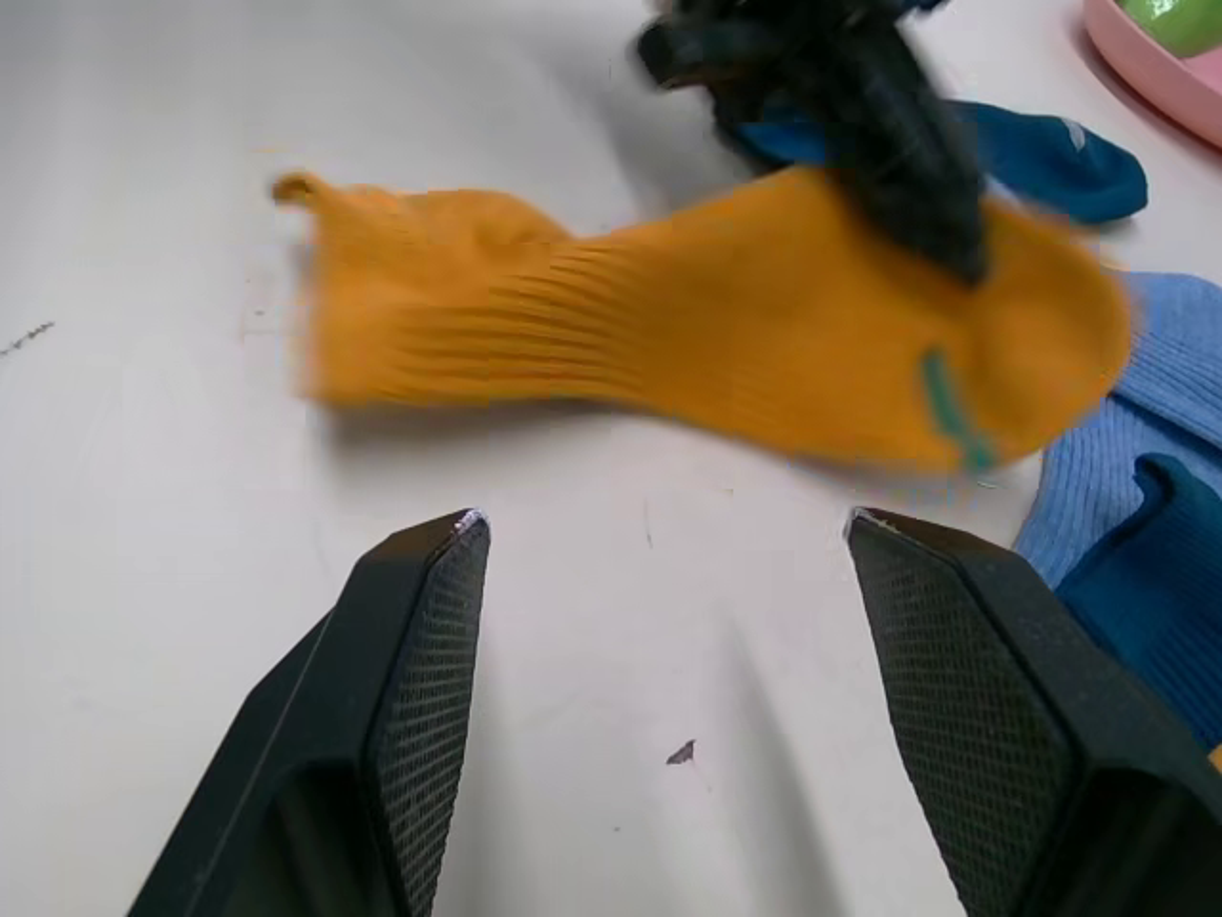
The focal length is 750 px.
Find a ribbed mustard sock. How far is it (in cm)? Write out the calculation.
Position in the image: (757, 316)
Edges: (318, 257), (1128, 350)
Span in pixels = √((1128 − 318)² + (350 − 257)²) = 815 px
Actual span ≈ 18.4 cm
Distance from the camera = focal length × actual span / span in pixels = 750 × 18.4 / 815 = 16.9 cm
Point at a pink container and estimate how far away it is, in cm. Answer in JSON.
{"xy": [1180, 86], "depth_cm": 37.8}
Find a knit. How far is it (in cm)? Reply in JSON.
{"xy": [1142, 591], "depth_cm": 18.4}
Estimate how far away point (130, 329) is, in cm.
15.3
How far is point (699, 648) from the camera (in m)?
0.152
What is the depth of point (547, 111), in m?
0.236
